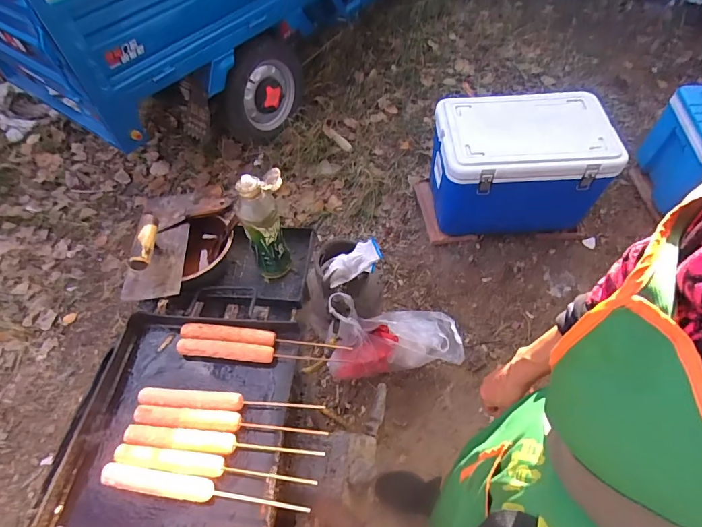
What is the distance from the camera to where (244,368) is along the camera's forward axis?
68.4 centimetres

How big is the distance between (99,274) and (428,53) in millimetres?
1984

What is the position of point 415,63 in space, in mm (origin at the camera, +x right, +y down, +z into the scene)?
(345, -1070, 2202)

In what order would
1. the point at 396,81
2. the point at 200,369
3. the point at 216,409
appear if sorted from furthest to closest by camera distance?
the point at 396,81, the point at 200,369, the point at 216,409

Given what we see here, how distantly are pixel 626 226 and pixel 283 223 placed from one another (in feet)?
4.458

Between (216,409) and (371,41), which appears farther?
(371,41)

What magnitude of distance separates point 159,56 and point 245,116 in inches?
20.41

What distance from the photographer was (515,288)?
1.505 meters

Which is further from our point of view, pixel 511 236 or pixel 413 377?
pixel 511 236

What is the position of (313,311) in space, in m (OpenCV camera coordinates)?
(-0.114, 0.147, 1.256)

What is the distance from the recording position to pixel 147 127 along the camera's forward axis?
212.4 cm

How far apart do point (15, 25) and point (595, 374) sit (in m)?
1.749

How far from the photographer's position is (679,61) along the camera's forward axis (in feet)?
7.048

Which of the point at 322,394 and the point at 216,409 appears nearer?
the point at 216,409

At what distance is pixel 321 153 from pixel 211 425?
1488mm

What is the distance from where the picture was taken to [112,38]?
122.6 cm

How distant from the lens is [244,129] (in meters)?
1.901

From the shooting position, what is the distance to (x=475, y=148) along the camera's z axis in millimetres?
1345

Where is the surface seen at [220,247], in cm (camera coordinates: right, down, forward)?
(-24.8, -3.0, 78.2)

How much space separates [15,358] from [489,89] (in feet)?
7.807

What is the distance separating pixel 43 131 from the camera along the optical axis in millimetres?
2076

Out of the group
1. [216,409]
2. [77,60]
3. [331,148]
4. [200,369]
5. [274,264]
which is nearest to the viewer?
[216,409]

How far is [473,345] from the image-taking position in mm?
1384
